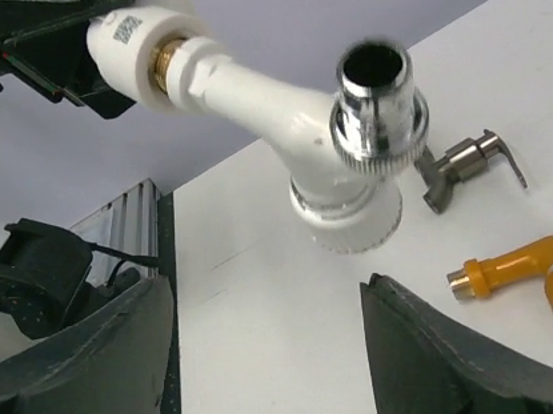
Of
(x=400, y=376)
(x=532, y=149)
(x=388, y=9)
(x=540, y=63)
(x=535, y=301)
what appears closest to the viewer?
(x=400, y=376)

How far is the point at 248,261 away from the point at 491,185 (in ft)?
0.78

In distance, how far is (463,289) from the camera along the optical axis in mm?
354

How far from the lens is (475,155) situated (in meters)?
0.43

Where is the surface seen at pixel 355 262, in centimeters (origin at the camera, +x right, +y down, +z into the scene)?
(6.7, 4.8, 44.5)

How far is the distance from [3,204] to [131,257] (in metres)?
0.29

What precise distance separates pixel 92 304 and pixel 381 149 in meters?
0.43

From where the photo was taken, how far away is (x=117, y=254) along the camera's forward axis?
58.7 cm

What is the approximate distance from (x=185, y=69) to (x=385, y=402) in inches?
4.76

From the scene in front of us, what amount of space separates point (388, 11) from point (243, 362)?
0.53 meters

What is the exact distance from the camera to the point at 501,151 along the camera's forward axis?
43.1 cm

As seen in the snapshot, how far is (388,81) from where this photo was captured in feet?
0.39

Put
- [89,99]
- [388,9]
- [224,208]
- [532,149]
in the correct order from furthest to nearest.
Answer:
[388,9] > [224,208] > [532,149] > [89,99]

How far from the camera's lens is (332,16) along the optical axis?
713 millimetres

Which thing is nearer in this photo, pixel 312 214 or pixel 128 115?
pixel 312 214

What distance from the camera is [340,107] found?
0.442 ft

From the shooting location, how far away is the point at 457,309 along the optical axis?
36.2 centimetres

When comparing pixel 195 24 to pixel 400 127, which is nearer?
pixel 400 127

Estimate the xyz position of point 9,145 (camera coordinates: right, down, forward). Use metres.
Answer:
(-0.371, -0.085, 0.720)

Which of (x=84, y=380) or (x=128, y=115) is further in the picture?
(x=128, y=115)

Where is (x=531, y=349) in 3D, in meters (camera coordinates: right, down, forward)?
(0.157, 0.088, 0.316)

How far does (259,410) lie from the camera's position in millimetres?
385

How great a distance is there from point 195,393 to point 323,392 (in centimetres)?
12.2
